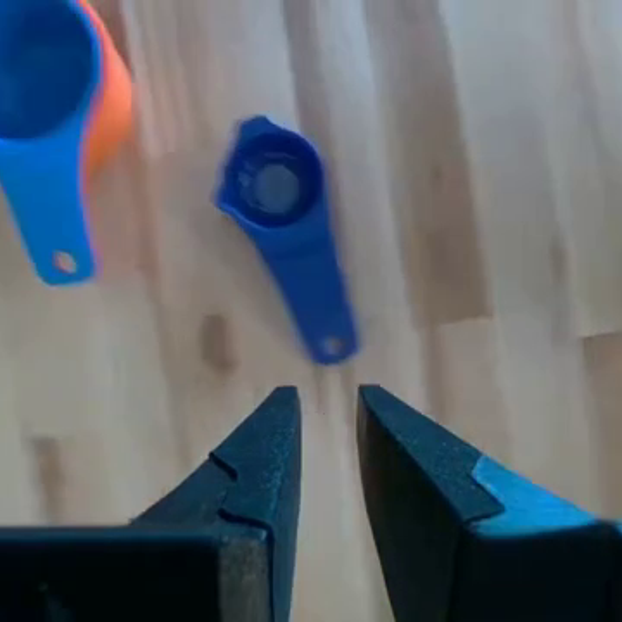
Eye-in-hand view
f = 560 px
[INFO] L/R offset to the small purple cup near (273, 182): 1.5 cm left.
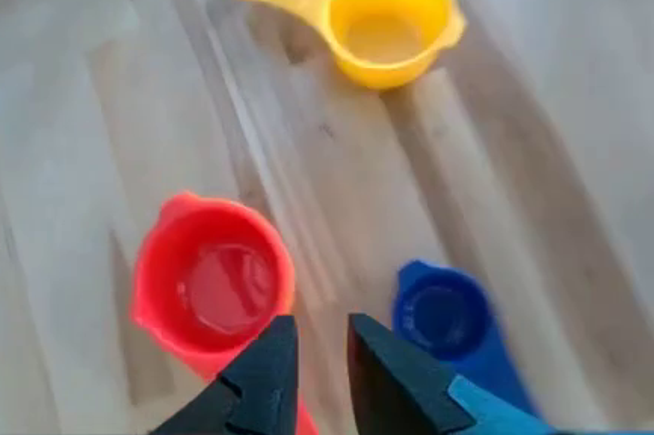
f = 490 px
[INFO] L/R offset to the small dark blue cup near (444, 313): 8.3 cm right.
